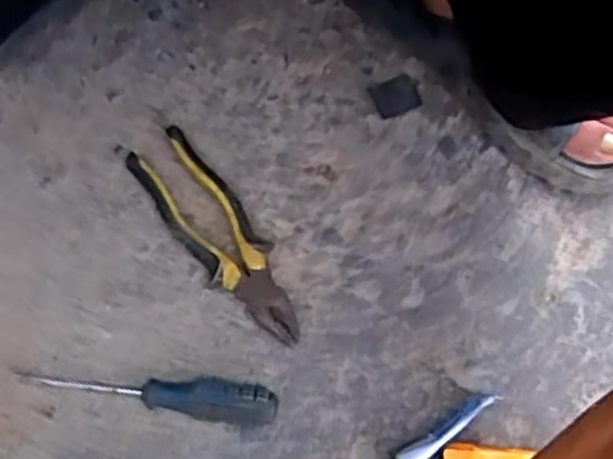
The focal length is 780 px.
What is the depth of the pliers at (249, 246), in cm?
58.9
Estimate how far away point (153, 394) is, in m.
0.544
